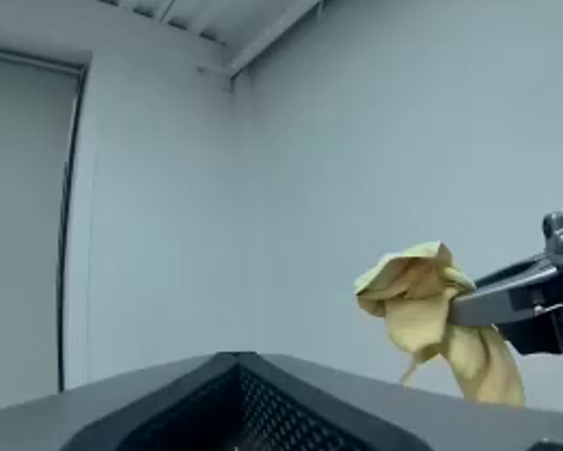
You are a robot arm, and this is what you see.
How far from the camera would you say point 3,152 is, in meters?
It's roughly 1.31 m from the lens.
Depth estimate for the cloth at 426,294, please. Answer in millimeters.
Looks like 288 mm.
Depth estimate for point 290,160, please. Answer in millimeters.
Its depth is about 1837 mm.
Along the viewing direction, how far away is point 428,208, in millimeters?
Depth: 1281 mm.
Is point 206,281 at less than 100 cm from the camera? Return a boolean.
False
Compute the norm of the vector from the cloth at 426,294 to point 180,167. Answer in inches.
It's about 69 in.
